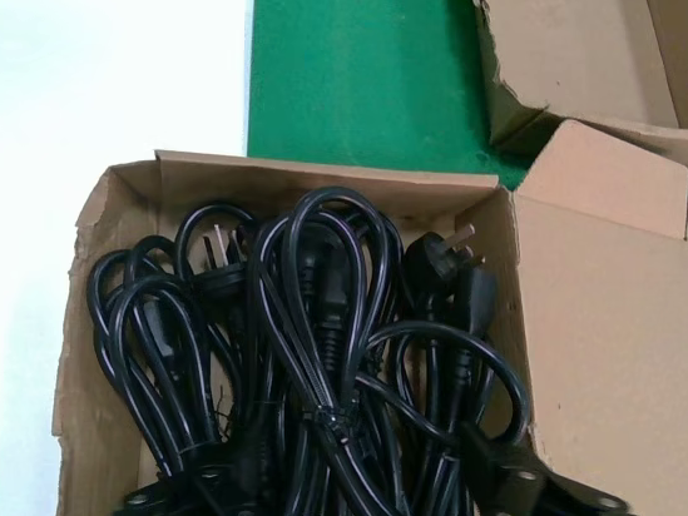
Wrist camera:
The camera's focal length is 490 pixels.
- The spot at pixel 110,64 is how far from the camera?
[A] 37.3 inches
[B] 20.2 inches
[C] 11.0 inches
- [C] 11.0 inches
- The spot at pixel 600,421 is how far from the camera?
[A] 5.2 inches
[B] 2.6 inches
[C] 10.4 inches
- [C] 10.4 inches
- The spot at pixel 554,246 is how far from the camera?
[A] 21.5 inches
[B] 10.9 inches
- [B] 10.9 inches
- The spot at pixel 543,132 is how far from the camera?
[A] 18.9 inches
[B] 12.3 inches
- [B] 12.3 inches
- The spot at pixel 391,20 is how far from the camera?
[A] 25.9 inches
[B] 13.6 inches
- [B] 13.6 inches
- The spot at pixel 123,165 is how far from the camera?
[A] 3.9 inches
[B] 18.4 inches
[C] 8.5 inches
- [C] 8.5 inches
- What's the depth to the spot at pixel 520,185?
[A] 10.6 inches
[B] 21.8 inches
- [A] 10.6 inches
